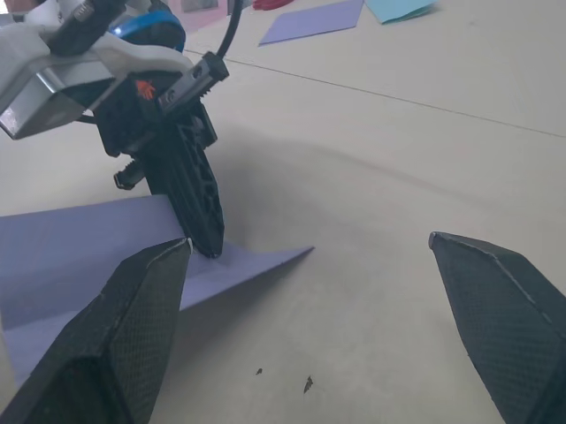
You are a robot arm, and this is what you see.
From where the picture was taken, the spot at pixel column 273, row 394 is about 161 mm away.
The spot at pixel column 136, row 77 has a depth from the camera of 177 mm.
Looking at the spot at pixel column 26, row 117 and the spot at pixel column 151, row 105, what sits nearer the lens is the spot at pixel column 26, row 117.
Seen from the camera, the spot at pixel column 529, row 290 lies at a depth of 64 mm.
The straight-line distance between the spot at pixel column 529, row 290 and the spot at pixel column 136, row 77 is 186 mm.
